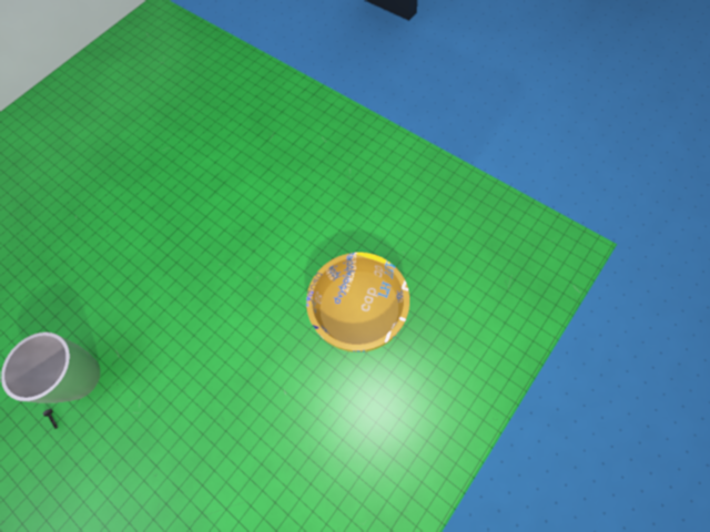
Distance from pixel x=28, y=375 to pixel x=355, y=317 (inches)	11.1 inches
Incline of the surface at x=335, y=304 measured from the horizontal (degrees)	0 deg
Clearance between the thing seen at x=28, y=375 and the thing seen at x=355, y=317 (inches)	7.5 inches
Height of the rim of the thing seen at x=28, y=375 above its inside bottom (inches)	2.0 inches
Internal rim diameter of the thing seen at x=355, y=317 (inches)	3.1 inches
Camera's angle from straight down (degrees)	24 deg
